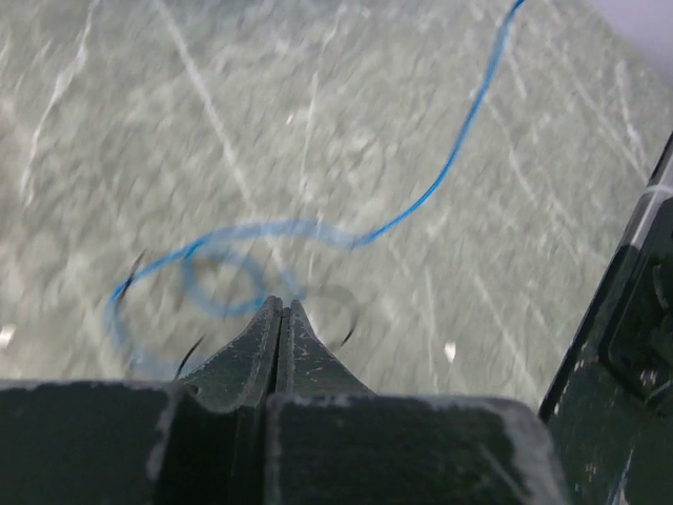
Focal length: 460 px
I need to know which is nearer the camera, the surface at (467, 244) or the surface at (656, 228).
the surface at (467, 244)
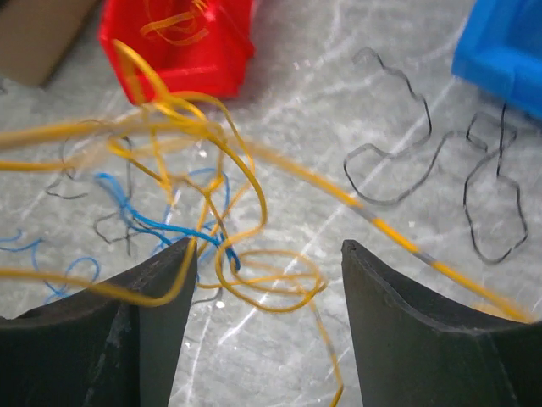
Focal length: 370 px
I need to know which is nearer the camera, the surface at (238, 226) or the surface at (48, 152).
the surface at (238, 226)
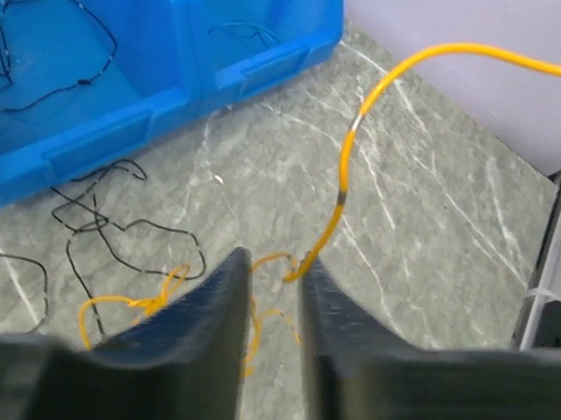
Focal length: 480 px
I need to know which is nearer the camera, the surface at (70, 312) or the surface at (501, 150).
the surface at (70, 312)
